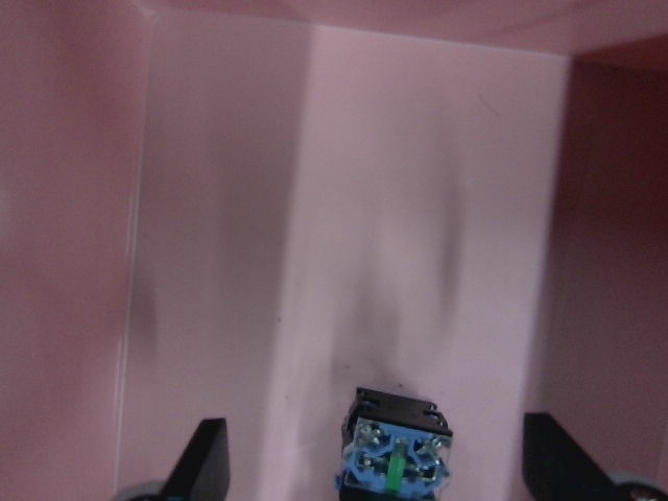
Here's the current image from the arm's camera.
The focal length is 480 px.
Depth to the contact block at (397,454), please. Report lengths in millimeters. 163 mm.
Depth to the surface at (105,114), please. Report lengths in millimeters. 162 mm.
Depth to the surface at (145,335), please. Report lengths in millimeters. 188 mm.
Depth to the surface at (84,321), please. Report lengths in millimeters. 164 mm.
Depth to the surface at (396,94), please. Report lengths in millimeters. 183 mm.
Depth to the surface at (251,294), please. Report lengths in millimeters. 188 mm.
